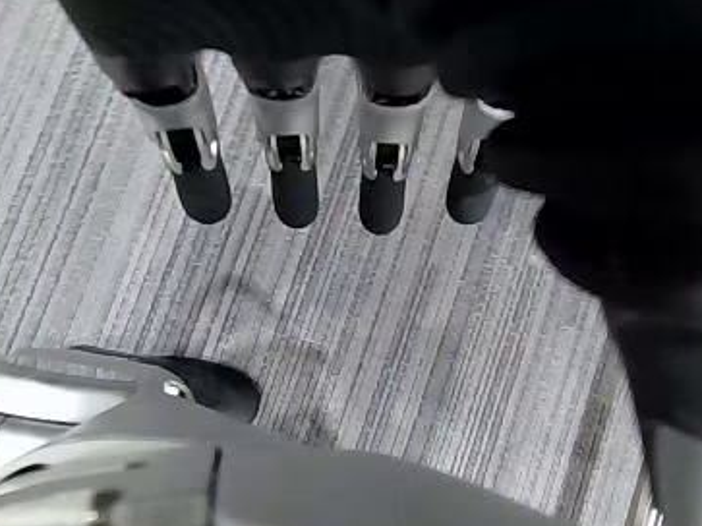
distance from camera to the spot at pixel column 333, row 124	0.650 meters.
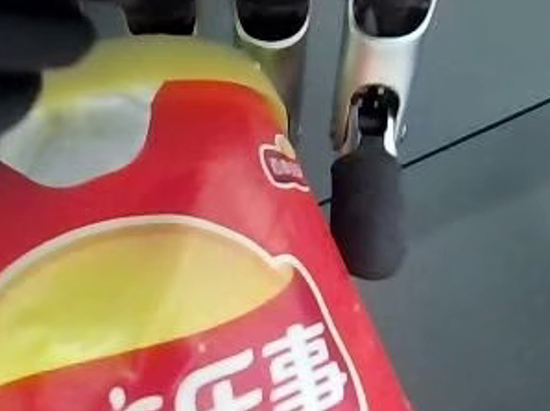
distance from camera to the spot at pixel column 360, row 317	0.096 meters.
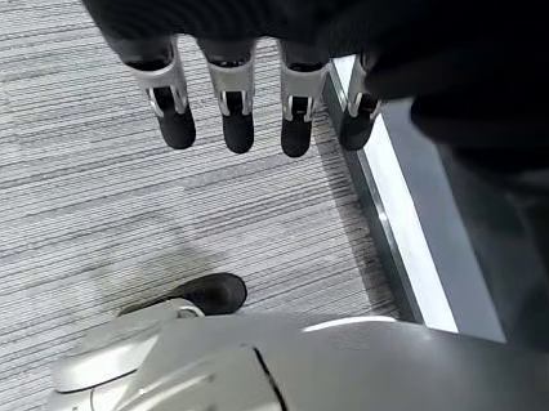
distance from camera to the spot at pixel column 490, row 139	0.067 meters.
